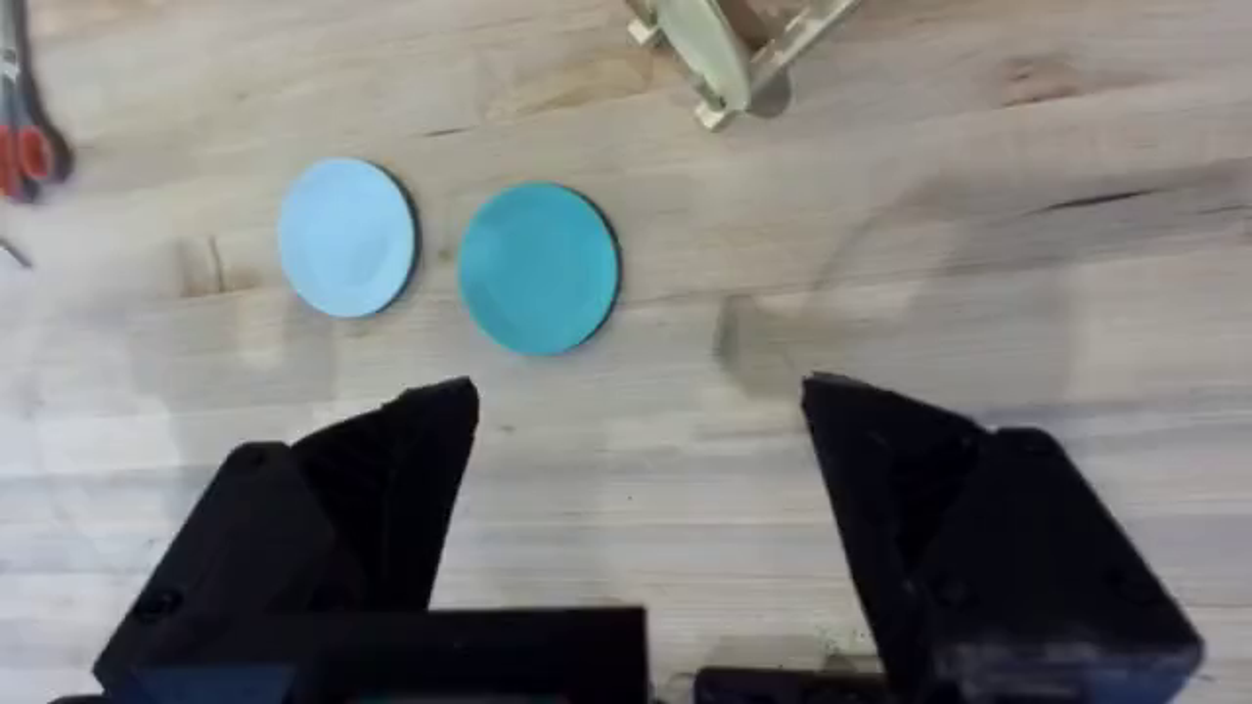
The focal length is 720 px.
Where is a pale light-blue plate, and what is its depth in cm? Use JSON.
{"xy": [345, 221], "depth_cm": 52.4}
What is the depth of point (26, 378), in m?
0.632
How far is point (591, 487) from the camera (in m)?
0.494
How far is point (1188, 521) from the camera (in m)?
0.397
